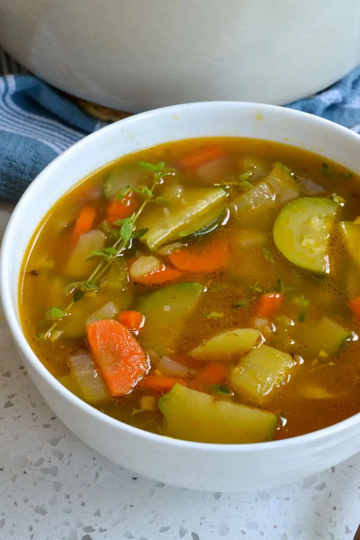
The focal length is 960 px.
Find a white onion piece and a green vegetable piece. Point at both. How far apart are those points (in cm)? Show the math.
White onion piece: pixel (88, 377), depth ≈ 32.4 cm
Green vegetable piece: pixel (214, 418), depth ≈ 30.8 cm
Offset across the image ≈ 4.3 cm
Depth offset = 32.4 − 30.8 = 1.6 cm
Straight-line distance = √(offset across the image² + depth offset²) = √(4.3² + 1.6²) = 4.6 cm
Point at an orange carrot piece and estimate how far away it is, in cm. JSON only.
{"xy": [117, 355], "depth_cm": 32.9}
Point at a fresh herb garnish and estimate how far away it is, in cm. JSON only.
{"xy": [113, 249], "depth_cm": 35.5}
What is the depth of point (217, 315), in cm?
34.3
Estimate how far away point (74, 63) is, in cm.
40.3
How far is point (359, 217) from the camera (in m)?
0.370
